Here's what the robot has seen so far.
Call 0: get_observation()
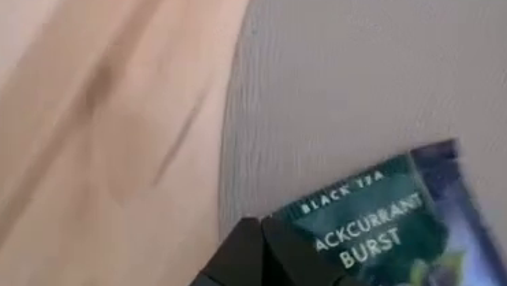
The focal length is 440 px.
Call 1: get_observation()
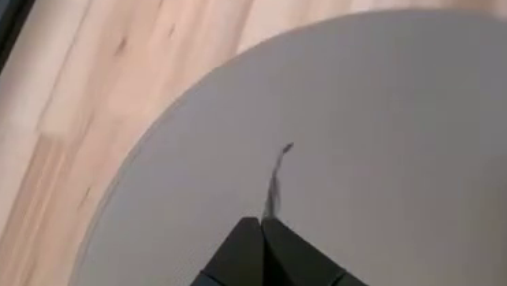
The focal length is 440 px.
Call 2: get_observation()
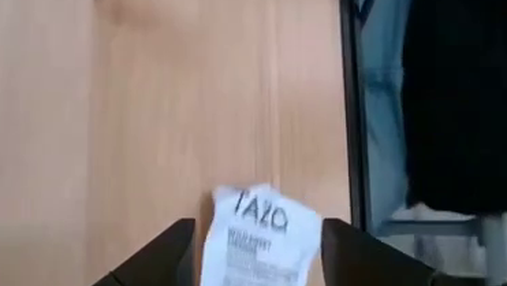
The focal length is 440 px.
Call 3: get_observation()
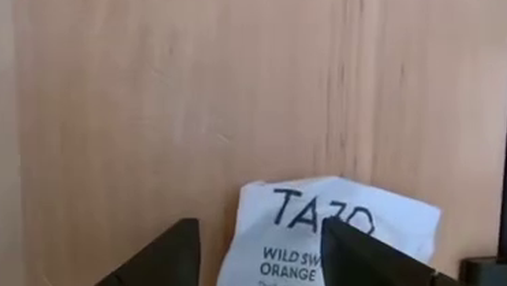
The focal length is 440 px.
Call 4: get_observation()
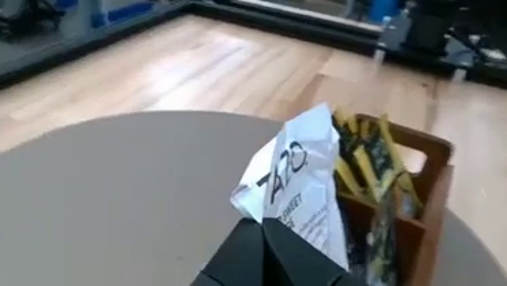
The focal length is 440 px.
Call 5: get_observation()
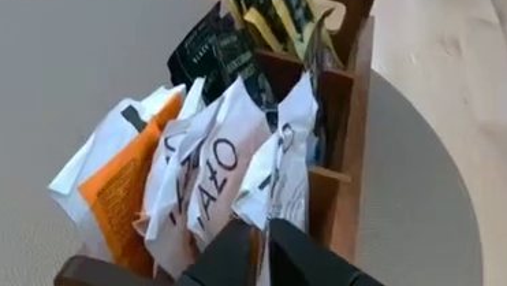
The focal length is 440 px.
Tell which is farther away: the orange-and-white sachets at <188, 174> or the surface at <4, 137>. the surface at <4, 137>
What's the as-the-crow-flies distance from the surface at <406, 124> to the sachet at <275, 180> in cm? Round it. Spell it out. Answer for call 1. eight centimetres
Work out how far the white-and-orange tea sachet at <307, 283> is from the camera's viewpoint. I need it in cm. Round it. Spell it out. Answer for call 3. eleven centimetres
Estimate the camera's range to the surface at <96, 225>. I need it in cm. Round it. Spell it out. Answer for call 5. eleven centimetres
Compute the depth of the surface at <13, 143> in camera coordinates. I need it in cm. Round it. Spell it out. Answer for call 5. twenty-two centimetres
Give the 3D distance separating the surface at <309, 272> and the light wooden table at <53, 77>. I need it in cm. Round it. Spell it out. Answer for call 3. seven centimetres
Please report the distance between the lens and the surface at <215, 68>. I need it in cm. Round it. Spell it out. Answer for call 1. twenty-five centimetres
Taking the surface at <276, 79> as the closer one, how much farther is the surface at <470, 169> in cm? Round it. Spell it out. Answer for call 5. six centimetres
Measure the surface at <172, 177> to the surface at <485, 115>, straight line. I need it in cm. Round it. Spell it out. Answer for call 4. thirty-eight centimetres
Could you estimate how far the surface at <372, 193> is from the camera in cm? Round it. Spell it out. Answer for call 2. twenty-six centimetres
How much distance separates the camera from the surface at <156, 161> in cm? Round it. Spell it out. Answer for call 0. eleven centimetres
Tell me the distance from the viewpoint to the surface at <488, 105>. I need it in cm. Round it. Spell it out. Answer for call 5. thirty-three centimetres
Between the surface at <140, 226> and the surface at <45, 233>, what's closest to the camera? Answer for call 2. the surface at <45, 233>
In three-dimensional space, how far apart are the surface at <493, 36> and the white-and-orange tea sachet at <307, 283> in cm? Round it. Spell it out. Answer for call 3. nine centimetres
